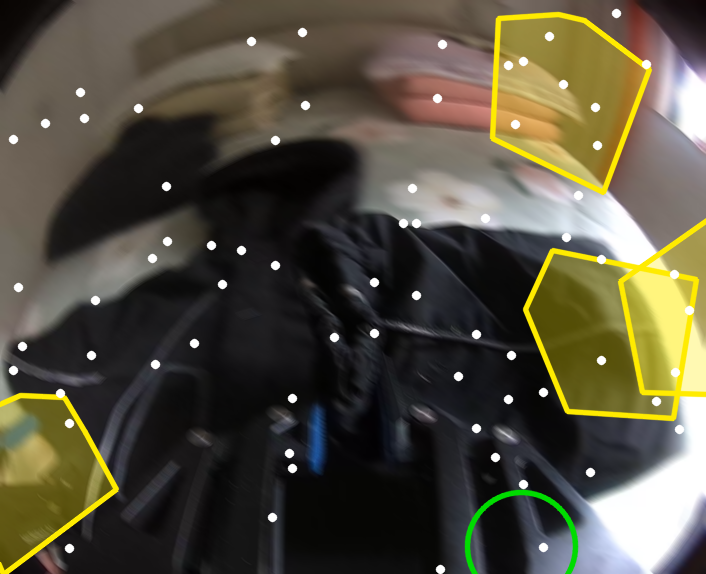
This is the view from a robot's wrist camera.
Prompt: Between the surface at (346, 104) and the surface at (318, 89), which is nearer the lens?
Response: surface at (346, 104)

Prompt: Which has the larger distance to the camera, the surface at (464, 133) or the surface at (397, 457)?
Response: surface at (464, 133)

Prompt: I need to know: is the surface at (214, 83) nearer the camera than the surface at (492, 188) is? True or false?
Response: False.

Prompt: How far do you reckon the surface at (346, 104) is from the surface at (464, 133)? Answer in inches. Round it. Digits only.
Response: 15

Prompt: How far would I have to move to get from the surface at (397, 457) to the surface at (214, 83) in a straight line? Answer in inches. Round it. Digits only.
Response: 34

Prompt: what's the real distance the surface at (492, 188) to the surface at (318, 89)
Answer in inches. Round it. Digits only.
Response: 37

